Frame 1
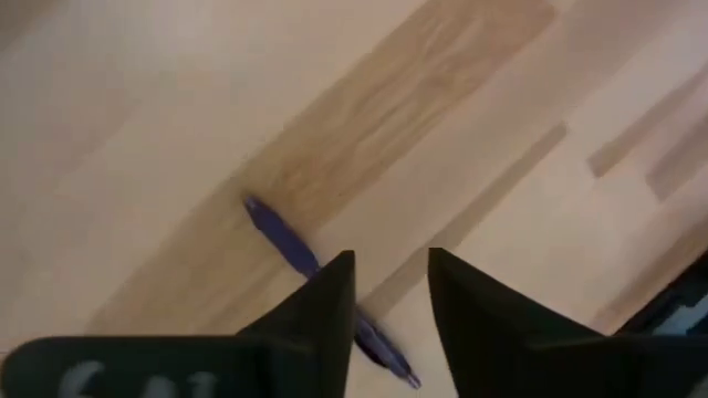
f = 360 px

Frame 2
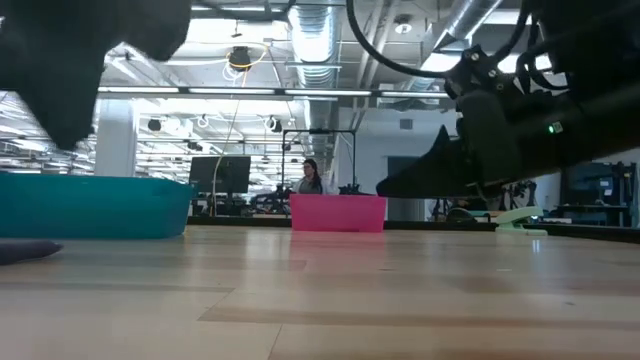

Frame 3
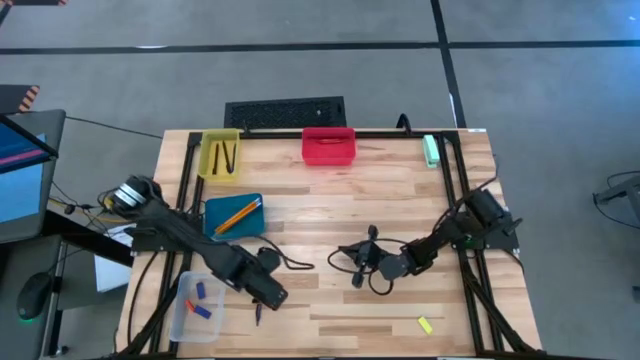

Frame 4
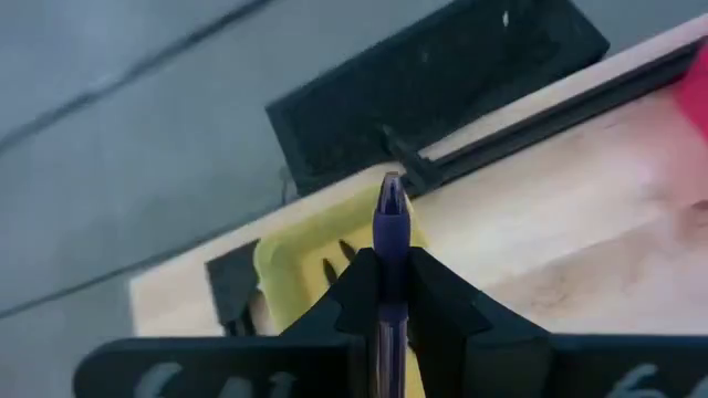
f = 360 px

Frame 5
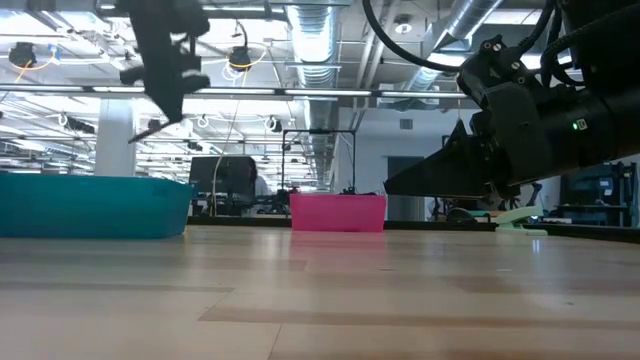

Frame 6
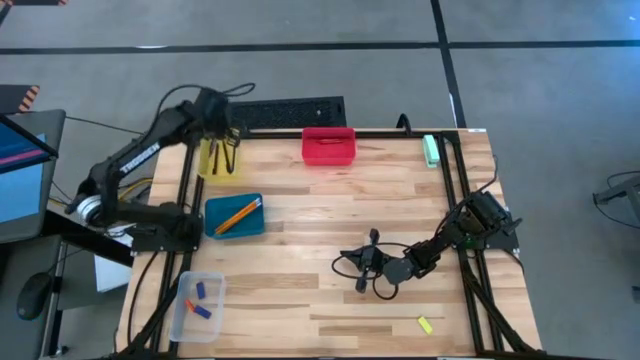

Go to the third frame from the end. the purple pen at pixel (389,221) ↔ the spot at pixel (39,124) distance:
209.2 centimeters
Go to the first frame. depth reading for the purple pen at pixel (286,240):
16.4 centimeters
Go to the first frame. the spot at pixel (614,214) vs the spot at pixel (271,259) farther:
The spot at pixel (614,214)
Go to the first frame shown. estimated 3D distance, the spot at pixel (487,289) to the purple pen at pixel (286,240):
10.6 centimeters
